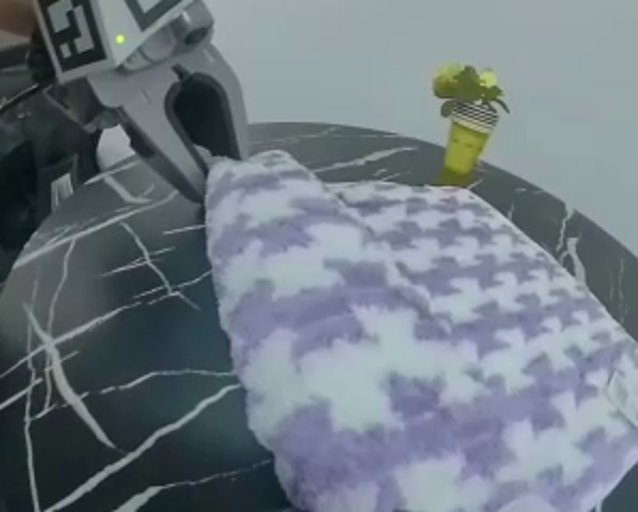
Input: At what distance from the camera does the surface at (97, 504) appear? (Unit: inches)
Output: 3.7in
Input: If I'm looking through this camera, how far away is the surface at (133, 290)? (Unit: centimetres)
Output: 19.8cm
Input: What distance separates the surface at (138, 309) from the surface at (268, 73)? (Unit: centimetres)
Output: 97.5cm
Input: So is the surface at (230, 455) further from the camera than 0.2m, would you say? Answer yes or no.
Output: no
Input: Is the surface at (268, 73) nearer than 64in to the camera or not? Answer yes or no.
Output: yes
